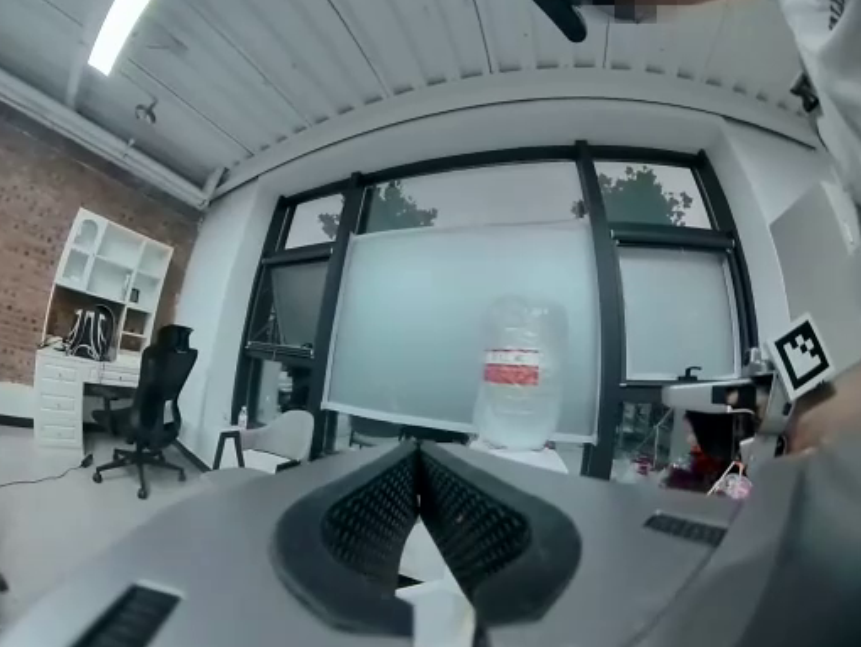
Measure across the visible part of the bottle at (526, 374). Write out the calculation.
Actual span ≈ 22.2 cm
Opposite edges: (484, 369), (560, 378)
Apparent span = sqrt((560 - 484)^2 + (378 - 369)^2) = 77 px
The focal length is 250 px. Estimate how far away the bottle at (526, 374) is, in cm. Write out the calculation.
Distance from the camera = focal length * actual span / apparent span = 250 * 22.2 / 77 = 72.1 cm
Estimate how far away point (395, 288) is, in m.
1.612
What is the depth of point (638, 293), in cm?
107.4
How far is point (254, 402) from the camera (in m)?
1.946
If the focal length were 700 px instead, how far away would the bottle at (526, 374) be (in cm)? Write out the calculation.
Distance from the camera = focal length * actual span / apparent span = 700 * 22.2 / 77 = 201.8 cm
